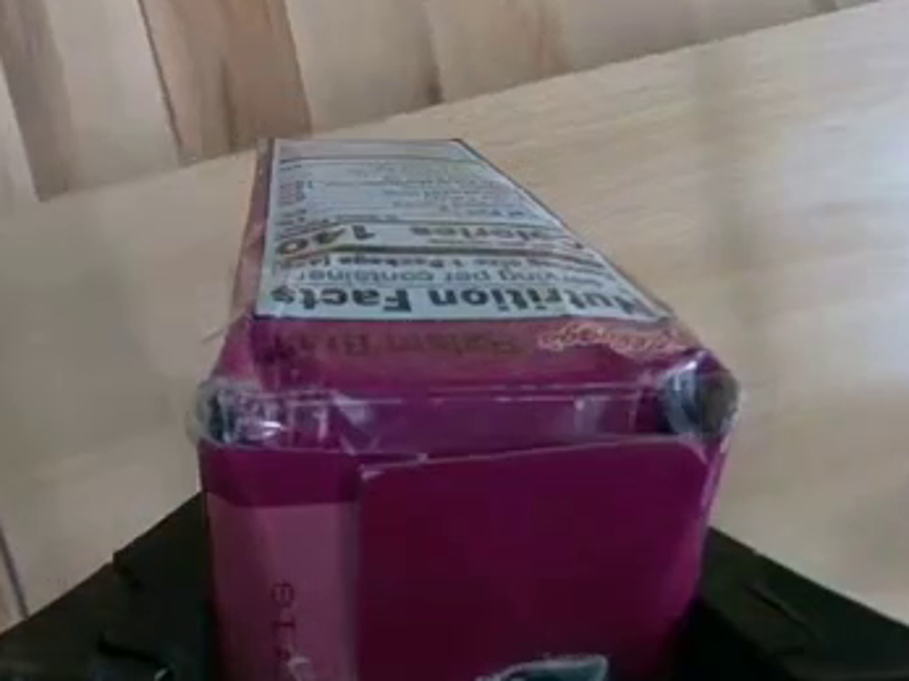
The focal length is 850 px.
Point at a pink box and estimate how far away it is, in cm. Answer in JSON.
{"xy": [459, 470], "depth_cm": 6.1}
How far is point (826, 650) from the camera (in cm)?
6.0
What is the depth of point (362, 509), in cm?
6.2
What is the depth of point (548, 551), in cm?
6.4
